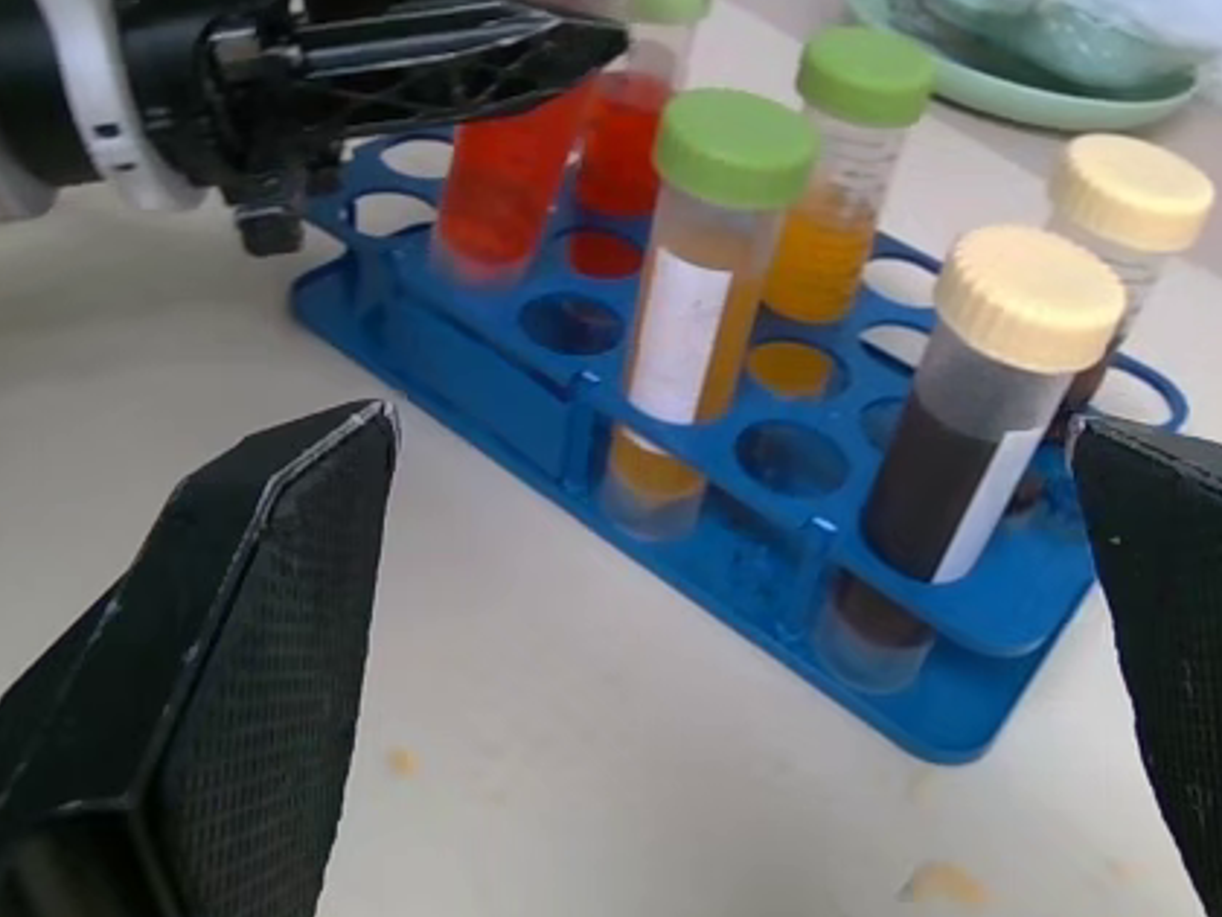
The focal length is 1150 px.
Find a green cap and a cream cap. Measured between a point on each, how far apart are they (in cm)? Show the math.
Green cap: at (734, 149), depth ~ 24.5 cm
Cream cap: at (1025, 295), depth ~ 22.2 cm
Offset across the image ~ 6.3 cm
Depth offset = 24.5 - 22.2 = 2.3 cm
Straight-line distance = sqrt(offset across the image**2 + depth offset**2) = sqrt(6.3**2 + 2.3**2) = 6.7 cm
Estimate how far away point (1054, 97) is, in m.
0.580
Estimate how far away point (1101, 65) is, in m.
0.586
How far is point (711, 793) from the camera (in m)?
0.262
